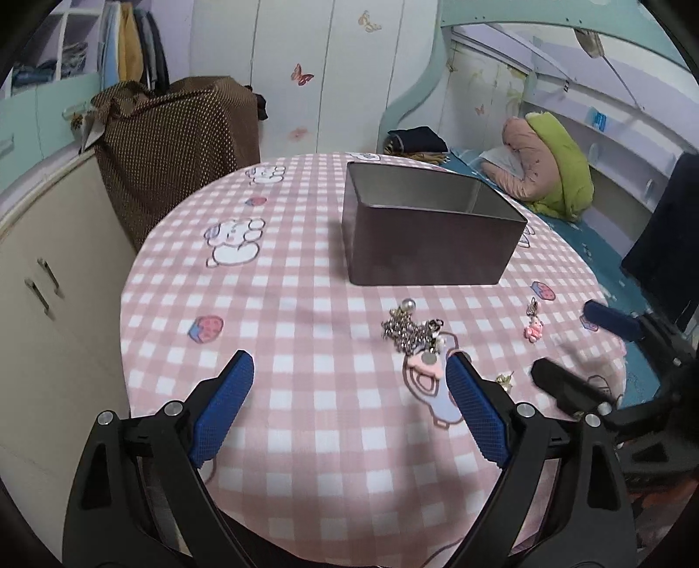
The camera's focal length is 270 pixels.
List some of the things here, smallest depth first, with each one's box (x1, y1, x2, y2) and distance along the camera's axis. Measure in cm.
1. small gold charm: [495, 372, 513, 393]; 14.8 cm
2. pink charm: [407, 351, 444, 379]; 15.3 cm
3. silver chain keychain: [382, 298, 444, 357]; 17.1 cm
4. gray rectangular box: [342, 163, 527, 286]; 17.3 cm
5. pink charm: [524, 316, 543, 343]; 17.5 cm
6. brown dotted cloth: [92, 77, 260, 250]; 57.5 cm
7. folded dark clothing: [245, 85, 268, 121]; 111.0 cm
8. folded dark clothing: [386, 126, 449, 154]; 130.5 cm

